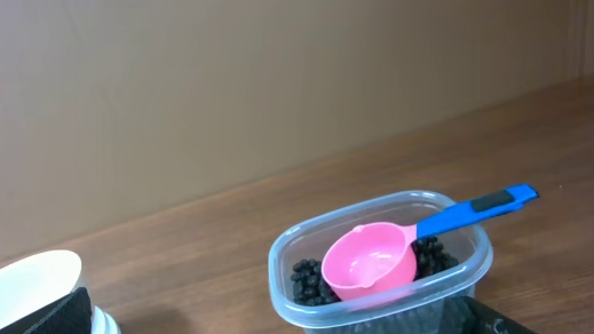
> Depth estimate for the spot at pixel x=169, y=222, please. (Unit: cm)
Maybe 58.2 cm.
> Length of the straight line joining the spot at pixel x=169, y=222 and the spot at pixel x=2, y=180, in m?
Roughly 0.297 m in a straight line.
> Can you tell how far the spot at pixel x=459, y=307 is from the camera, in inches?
3.6 in or so.
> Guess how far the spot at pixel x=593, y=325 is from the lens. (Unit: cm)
Somewhere near 26.2 cm.
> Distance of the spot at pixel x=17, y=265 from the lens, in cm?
About 36.4 cm.
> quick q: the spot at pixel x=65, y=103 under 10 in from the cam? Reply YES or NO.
NO.
